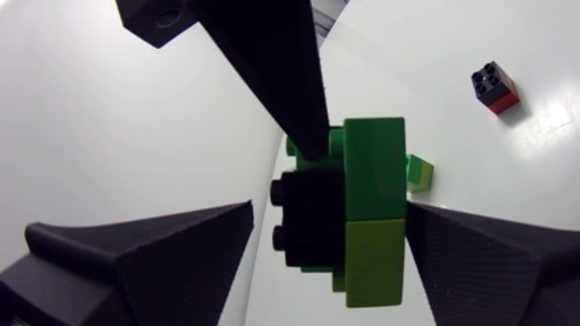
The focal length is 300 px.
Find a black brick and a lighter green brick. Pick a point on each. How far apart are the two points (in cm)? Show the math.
Black brick: pixel (307, 222), depth ≈ 9.0 cm
Lighter green brick: pixel (375, 261), depth ≈ 8.7 cm
Gap in the image plane ≈ 2.5 cm
Depth gap = 9.0 - 8.7 = 0.3 cm
Distance = √(gap in the image plane² + depth gap²) = √(2.5² + 0.3²) = 2.5 cm
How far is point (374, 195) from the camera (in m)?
0.09
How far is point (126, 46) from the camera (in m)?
0.78
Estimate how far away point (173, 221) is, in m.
0.07
